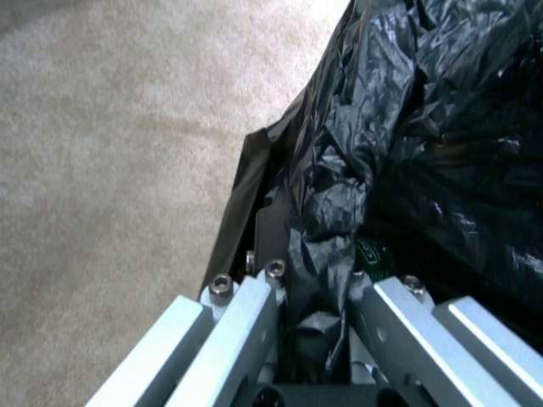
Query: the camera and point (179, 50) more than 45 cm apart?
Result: yes
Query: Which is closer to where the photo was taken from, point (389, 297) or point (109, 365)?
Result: point (389, 297)
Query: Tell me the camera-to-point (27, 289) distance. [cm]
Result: 36.0
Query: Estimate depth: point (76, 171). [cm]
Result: 43.3
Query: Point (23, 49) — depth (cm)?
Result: 47.4
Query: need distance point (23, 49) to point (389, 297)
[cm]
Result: 64.4
